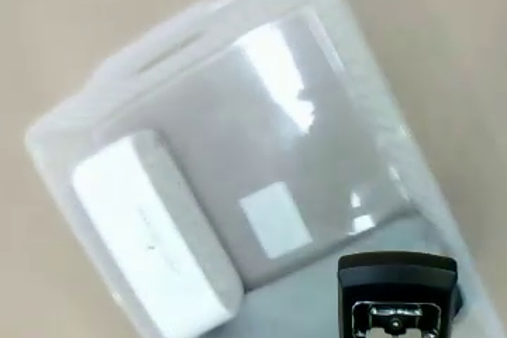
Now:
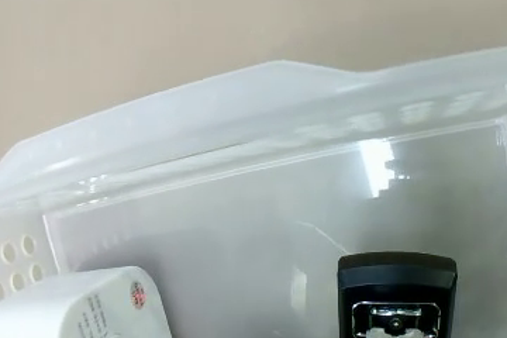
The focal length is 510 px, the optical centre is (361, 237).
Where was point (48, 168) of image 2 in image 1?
[118, 68]
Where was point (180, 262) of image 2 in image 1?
[174, 126]
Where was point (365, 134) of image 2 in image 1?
[246, 34]
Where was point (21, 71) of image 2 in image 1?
[58, 62]
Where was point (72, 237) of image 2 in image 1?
[110, 138]
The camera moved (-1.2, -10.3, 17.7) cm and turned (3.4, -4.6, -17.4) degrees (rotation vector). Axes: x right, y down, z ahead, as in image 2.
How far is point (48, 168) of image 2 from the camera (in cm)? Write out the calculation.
Match in image 1: (118, 68)
Lens distortion: too large to triangulate
Estimated depth ~ 10.8 cm
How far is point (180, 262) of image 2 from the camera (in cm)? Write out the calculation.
Match in image 1: (174, 126)
Lens distortion: too large to triangulate
Estimated depth ~ 18.8 cm
